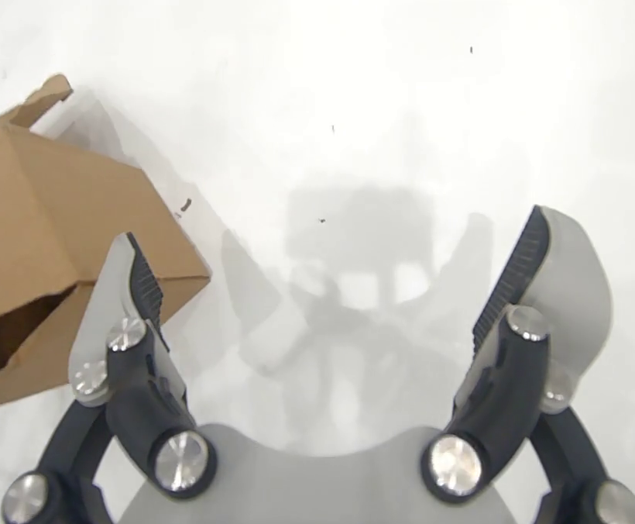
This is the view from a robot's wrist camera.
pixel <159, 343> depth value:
9.0 centimeters
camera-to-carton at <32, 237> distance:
11.6 centimeters
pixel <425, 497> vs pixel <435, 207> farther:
Pixel <435, 207>
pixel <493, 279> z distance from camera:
16.4 centimeters
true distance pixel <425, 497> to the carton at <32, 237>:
13.0 centimeters
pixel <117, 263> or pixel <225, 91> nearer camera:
Pixel <117, 263>
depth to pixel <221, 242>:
19.3 centimeters
